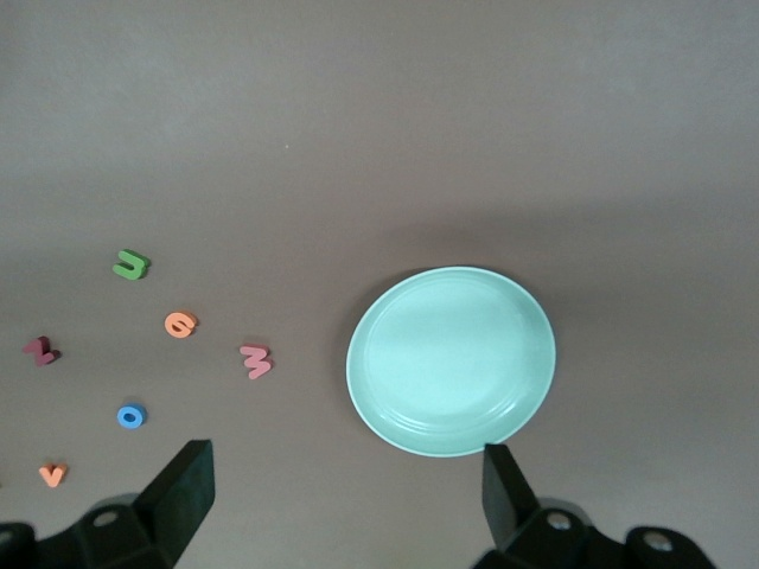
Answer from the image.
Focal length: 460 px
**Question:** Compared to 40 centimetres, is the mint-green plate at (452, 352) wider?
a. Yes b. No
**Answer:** b. No

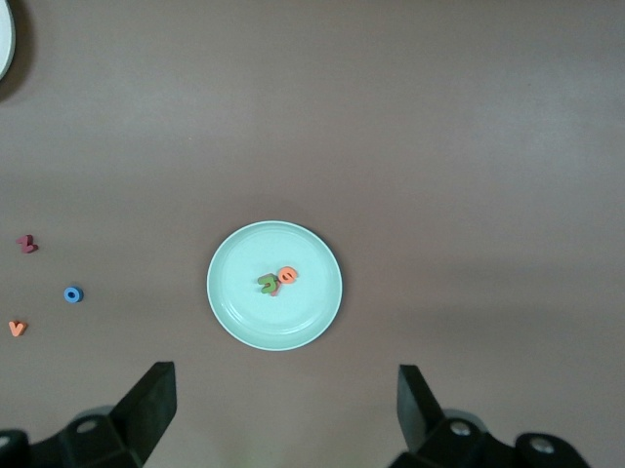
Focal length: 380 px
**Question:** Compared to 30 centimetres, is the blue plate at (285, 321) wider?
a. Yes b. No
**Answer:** b. No

